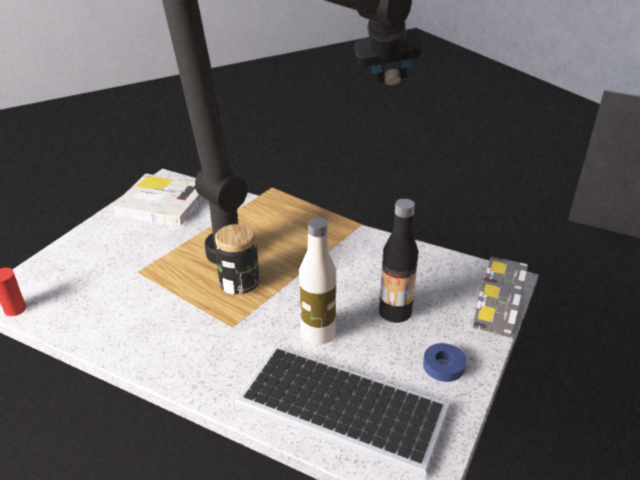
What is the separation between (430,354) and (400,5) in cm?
61.5

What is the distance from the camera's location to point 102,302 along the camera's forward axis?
1149 millimetres

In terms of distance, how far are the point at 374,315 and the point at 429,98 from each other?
265.8 cm

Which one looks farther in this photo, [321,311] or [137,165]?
[137,165]

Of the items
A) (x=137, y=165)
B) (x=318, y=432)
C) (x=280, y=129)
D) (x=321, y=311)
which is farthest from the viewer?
(x=280, y=129)

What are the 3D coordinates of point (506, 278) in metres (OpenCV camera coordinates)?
(0.326, 0.067, 1.083)

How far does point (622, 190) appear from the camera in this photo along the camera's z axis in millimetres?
2349

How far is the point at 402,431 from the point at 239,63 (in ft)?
11.459

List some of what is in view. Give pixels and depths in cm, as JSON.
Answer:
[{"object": "keyboard", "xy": [347, 408], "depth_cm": 92.7}]

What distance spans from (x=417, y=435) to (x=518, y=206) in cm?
190.0

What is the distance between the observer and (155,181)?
1.463 meters

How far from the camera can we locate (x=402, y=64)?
1.324 m

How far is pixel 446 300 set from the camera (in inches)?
45.33

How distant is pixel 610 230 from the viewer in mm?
2454

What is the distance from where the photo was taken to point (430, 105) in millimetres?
3466

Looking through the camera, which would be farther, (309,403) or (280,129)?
(280,129)

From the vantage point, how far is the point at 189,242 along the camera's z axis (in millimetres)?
1301

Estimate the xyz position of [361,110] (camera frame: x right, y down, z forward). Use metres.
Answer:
(0.228, -0.712, 3.412)
